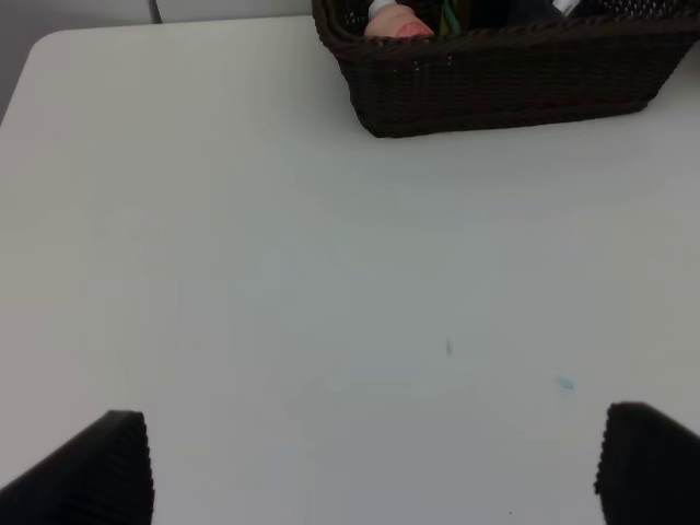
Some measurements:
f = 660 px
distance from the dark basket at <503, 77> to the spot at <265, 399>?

The segment joining the dark basket at <503, 77> and the spot at <265, 399> has a length of 10.7 inches.

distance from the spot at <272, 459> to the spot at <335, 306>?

The segment joining the spot at <272, 459> and the spot at <335, 306> has a length of 4.2 inches.

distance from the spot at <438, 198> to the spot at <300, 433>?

The segment joining the spot at <438, 198> and the spot at <300, 433> has a length of 8.0 inches.

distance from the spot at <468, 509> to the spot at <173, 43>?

The segment joining the spot at <468, 509> and the spot at <173, 43> has a length of 18.6 inches.

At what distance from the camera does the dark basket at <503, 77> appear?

Seen from the camera, the dark basket at <503, 77> lies at a depth of 18.2 inches.

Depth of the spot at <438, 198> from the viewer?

Seen from the camera, the spot at <438, 198> lies at a depth of 19.0 inches.

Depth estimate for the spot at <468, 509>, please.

The camera depth at the spot at <468, 509> is 13.6 inches.

